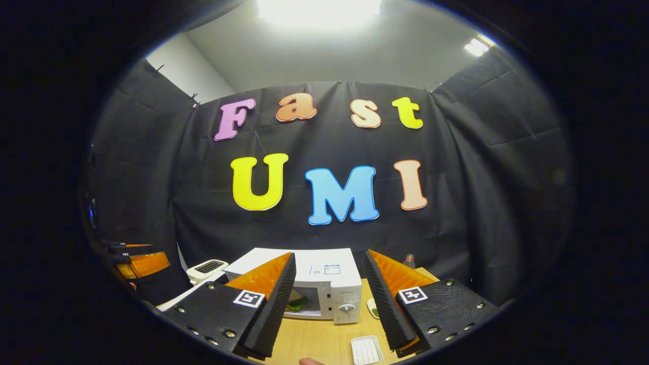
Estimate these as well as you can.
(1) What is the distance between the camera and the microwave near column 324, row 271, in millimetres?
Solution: 422
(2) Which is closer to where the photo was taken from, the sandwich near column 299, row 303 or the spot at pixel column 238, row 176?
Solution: sandwich near column 299, row 303
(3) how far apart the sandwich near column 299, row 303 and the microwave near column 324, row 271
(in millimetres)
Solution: 229
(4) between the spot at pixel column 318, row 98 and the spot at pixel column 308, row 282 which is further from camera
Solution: spot at pixel column 318, row 98
